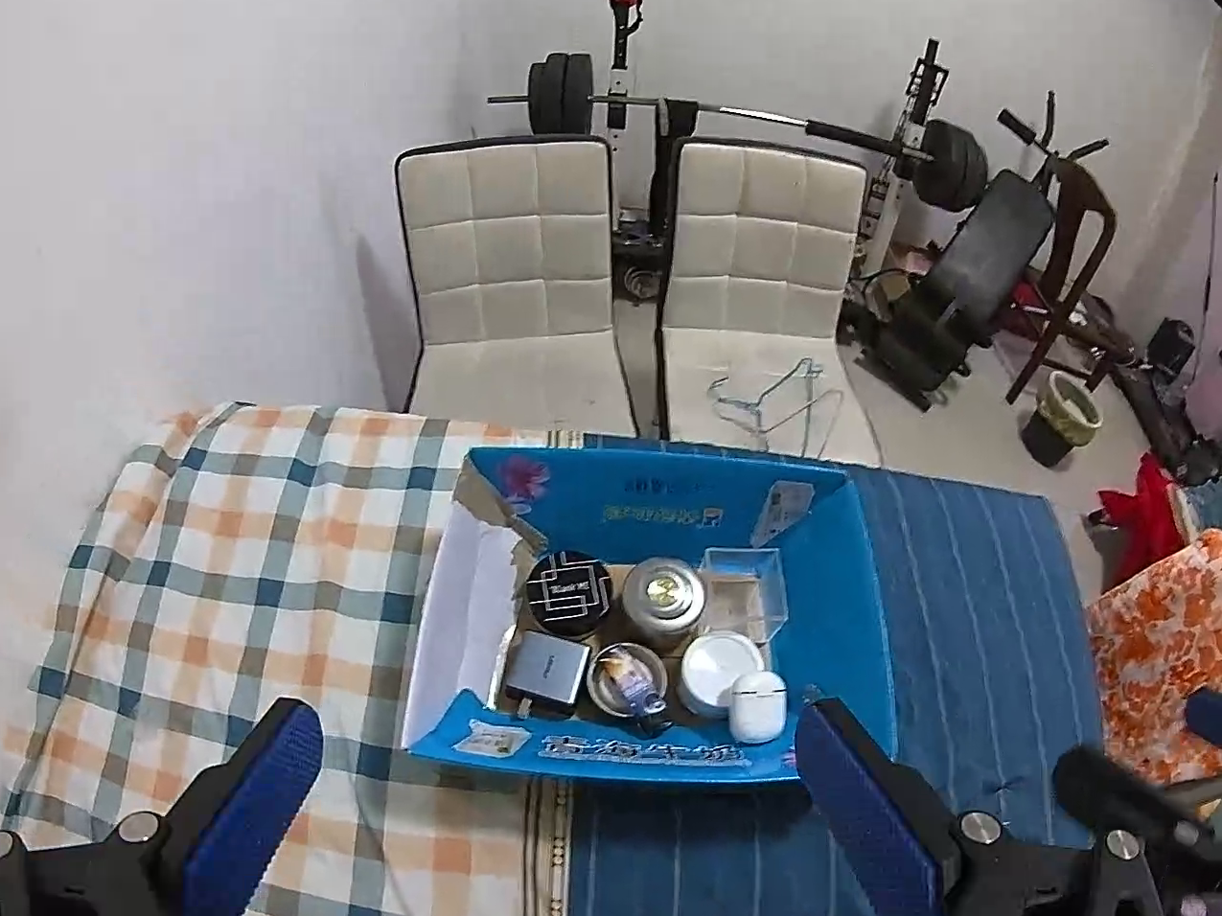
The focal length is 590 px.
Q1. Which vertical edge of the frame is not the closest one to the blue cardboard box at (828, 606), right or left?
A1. left

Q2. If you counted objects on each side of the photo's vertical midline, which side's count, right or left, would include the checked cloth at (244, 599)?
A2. left

